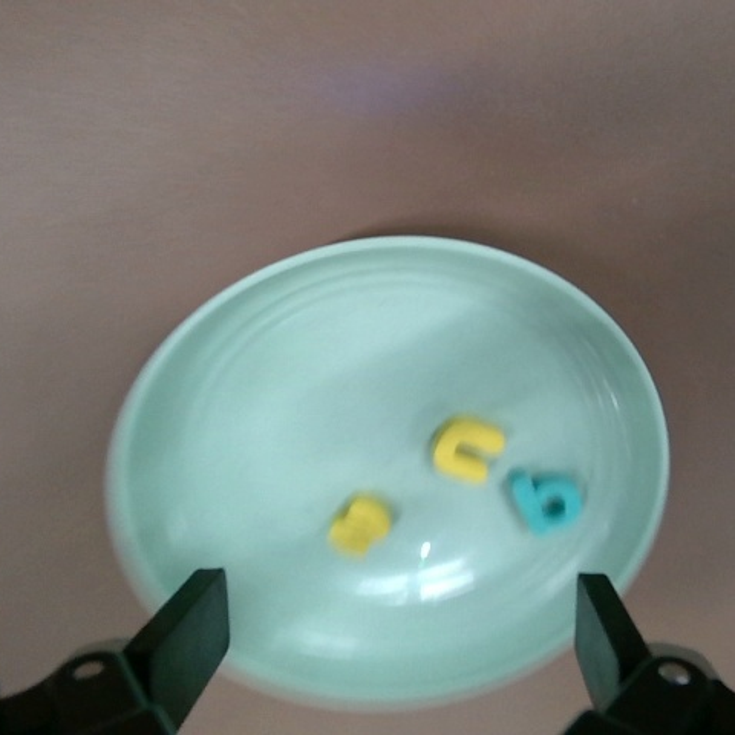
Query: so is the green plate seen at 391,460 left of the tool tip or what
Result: yes
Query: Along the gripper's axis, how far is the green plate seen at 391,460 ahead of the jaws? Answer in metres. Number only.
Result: 0.070
